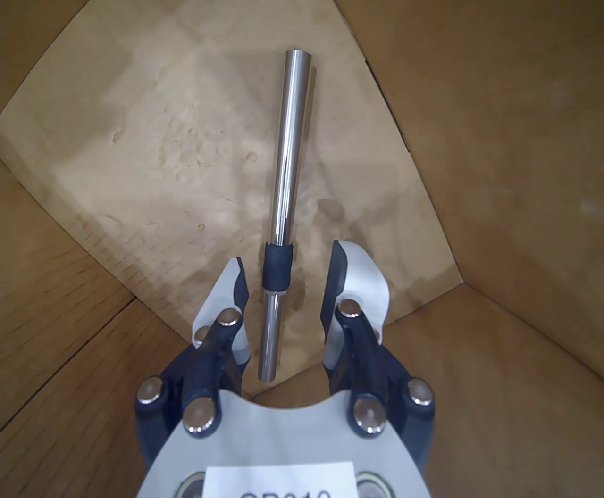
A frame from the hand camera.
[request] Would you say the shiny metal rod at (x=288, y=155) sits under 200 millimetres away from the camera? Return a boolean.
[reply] True
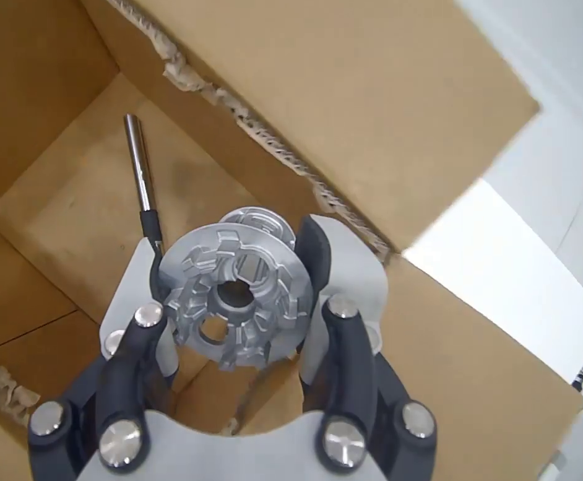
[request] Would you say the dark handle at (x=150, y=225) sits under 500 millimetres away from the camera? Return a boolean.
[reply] True
